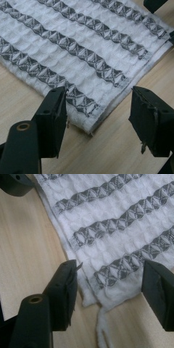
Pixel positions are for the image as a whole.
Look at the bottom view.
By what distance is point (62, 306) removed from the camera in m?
0.069

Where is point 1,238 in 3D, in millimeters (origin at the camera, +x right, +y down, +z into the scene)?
(-70, -19, 133)

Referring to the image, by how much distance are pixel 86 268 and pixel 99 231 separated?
3.3 centimetres

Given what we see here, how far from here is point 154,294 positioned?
0.078 m

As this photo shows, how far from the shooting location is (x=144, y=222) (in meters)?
0.128

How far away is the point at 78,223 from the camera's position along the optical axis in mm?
130

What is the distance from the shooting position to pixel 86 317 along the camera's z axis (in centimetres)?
10.8

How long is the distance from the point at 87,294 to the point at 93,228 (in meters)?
0.053

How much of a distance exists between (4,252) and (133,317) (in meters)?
0.110

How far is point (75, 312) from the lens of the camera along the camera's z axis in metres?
0.110

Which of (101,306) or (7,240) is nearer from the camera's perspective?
(101,306)

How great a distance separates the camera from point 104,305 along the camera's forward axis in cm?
10.9

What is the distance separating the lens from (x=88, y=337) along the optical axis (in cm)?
10.3

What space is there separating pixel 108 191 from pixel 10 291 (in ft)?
0.380

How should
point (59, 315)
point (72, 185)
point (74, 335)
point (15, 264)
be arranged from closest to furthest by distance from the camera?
1. point (59, 315)
2. point (74, 335)
3. point (15, 264)
4. point (72, 185)

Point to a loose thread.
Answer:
(100, 326)

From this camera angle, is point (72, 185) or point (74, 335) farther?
point (72, 185)

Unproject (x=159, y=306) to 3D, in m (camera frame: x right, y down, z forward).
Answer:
(0.034, 0.021, 0.072)
